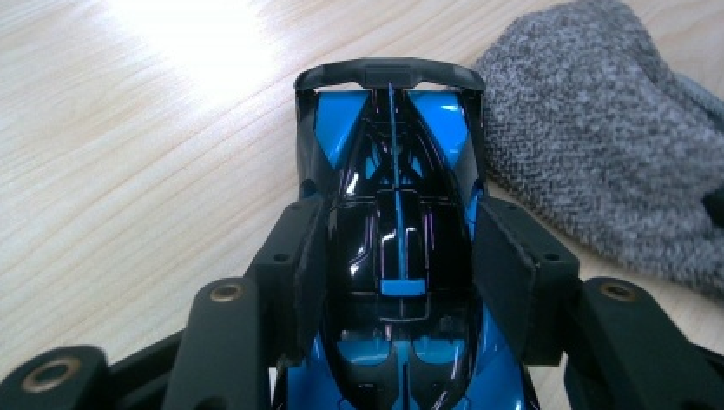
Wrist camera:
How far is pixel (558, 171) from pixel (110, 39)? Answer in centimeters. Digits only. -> 22.6
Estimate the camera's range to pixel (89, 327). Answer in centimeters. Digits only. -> 12.5
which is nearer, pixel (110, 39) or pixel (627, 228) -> pixel (627, 228)
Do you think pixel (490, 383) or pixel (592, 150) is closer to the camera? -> pixel (490, 383)
